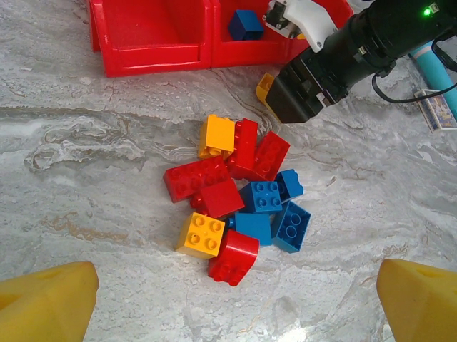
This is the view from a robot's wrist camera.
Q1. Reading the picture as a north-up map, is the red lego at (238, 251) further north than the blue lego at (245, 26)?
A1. no

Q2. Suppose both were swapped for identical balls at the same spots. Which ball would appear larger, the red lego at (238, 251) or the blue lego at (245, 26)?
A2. the red lego

